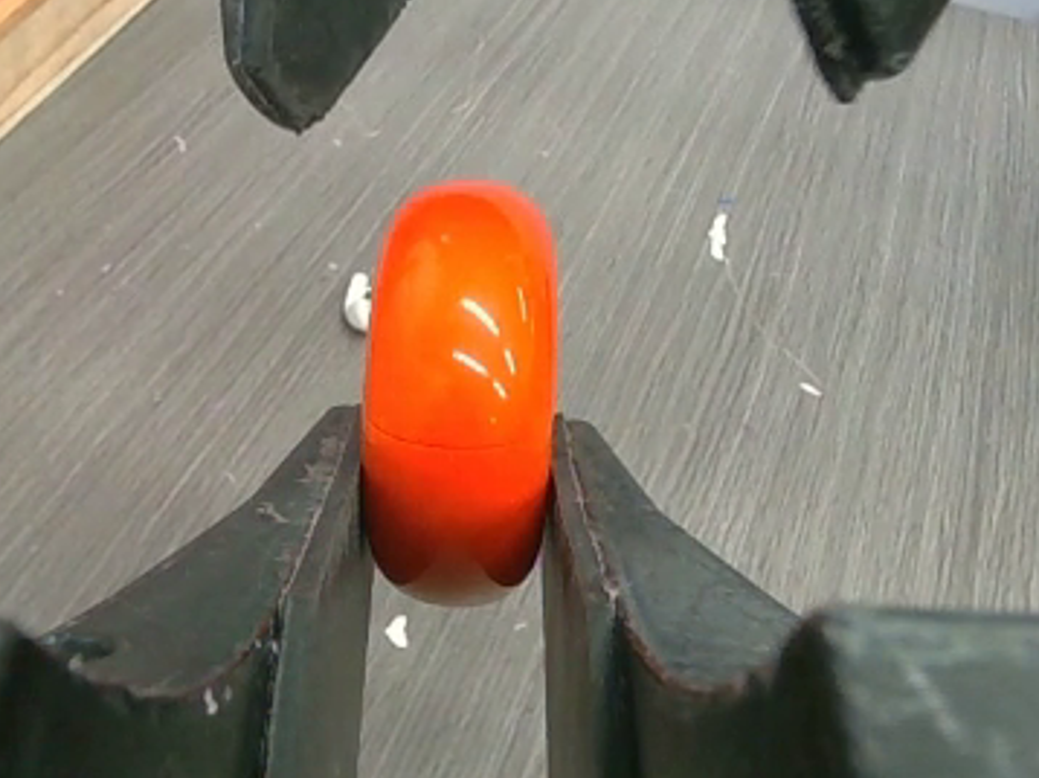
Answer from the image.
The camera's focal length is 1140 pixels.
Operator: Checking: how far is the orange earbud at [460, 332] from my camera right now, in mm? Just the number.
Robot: 114
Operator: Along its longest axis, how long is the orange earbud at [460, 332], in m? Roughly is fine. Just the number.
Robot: 0.05
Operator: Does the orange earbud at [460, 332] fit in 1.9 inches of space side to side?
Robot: Yes.
